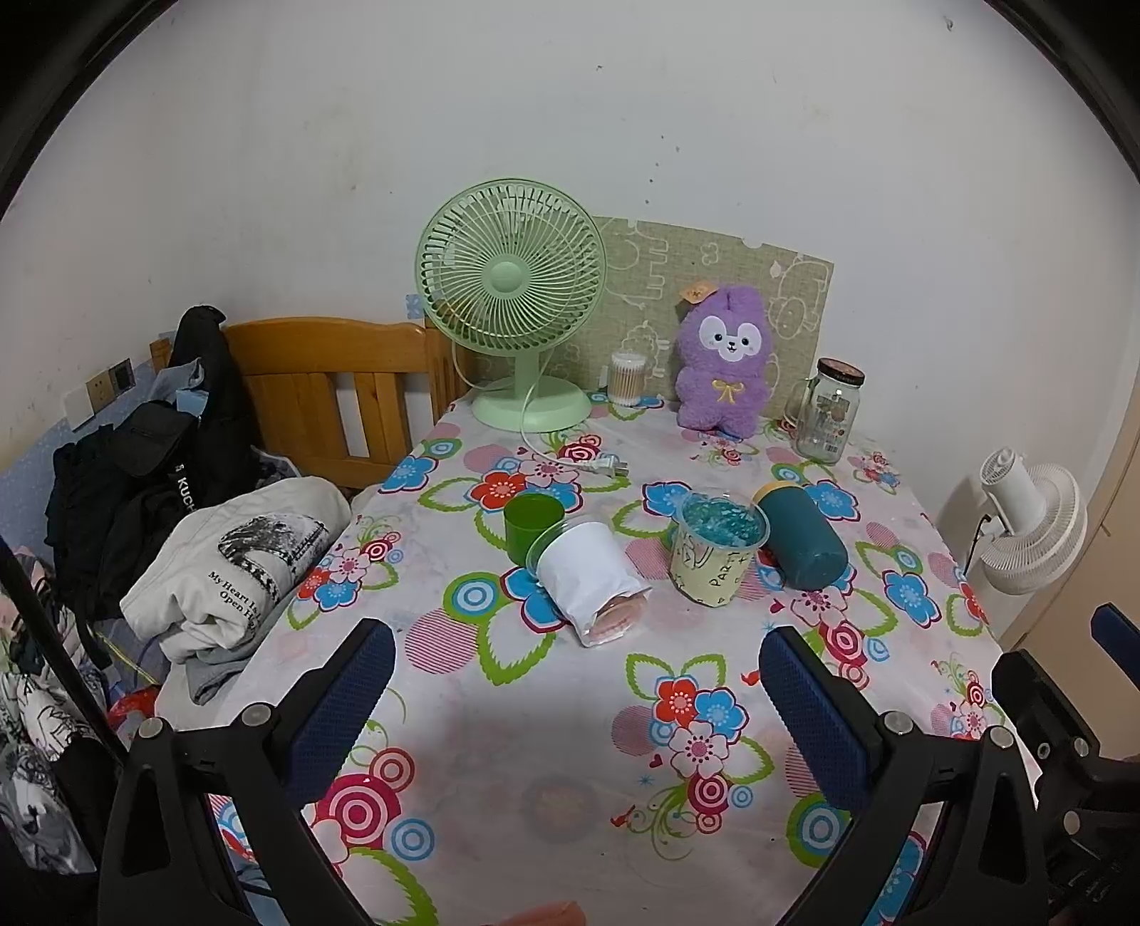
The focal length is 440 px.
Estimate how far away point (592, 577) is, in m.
0.298
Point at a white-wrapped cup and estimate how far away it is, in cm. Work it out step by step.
Position in the image: (576, 560)
Endpoints: (555, 603), (624, 553)
Span in the image = √((624 - 555)² + (603 - 553)²) = 85 px
Actual span ≈ 6.1 cm
Depth = focal length × actual span / span in the image = 440 × 6.1 / 85 = 31.6 cm
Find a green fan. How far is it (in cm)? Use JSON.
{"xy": [512, 258], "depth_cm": 41.8}
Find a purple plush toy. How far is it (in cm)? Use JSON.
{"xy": [722, 339], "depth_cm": 56.5}
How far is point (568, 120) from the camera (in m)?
0.468
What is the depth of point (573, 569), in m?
0.306
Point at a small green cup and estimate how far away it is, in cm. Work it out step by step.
Position in the image: (532, 512)
Endpoints: (506, 546), (548, 495)
Span in the image = √((548 - 506)² + (546 - 495)²) = 66 px
Actual span ≈ 6.0 cm
Depth = focal length × actual span / span in the image = 440 × 6.0 / 66 = 40.0 cm
